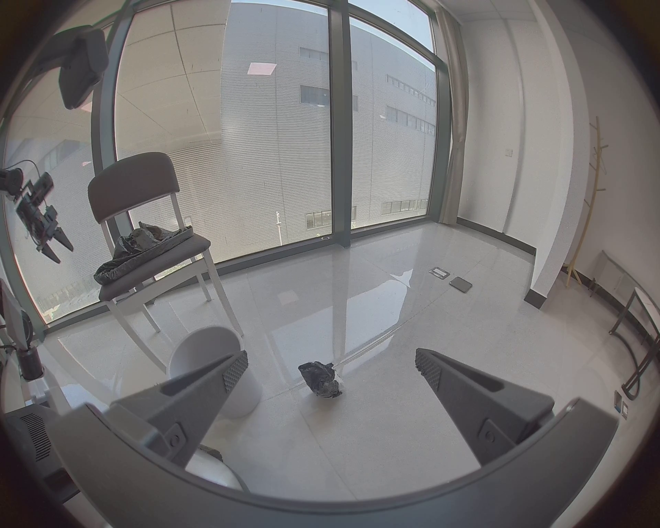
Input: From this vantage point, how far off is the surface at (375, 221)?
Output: about 1.73 m
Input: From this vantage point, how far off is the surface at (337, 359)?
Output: about 0.61 m
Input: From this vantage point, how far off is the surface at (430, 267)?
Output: about 1.15 m
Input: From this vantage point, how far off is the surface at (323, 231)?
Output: about 1.49 m
